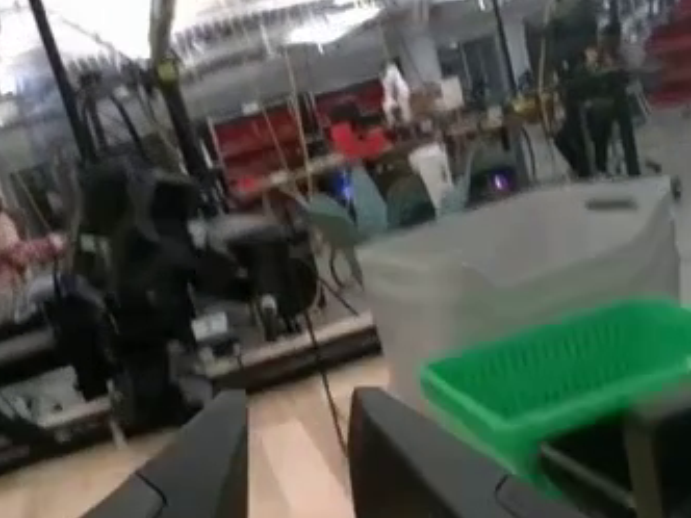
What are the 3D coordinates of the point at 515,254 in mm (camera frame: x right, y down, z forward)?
(146, -2, 630)

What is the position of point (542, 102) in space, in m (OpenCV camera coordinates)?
(1.078, -0.873, 4.081)

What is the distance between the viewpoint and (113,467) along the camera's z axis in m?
0.646

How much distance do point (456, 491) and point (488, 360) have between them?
0.397 meters

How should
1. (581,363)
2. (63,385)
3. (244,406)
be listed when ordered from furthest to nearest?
1. (63,385)
2. (581,363)
3. (244,406)

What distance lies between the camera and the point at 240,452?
8.0 cm

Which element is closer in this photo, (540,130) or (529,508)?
(529,508)

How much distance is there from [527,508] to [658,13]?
4.730 metres

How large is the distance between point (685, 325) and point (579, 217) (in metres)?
0.177

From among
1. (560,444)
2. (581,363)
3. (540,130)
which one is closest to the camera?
(560,444)

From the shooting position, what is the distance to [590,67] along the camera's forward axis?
4.156 metres

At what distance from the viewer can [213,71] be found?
359.4 centimetres

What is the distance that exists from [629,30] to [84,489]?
4.308 m

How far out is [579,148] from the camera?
4.140 m

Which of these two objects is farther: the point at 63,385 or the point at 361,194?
the point at 63,385

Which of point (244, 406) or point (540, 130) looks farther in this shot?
point (540, 130)

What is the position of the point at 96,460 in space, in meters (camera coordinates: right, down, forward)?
(-0.265, 0.216, 0.671)

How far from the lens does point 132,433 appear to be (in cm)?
72.1

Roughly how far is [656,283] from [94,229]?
17.69 inches

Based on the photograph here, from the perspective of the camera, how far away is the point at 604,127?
413.6 centimetres

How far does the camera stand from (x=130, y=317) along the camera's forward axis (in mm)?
733

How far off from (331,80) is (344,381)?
10.645 feet

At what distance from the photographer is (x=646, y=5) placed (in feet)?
13.841
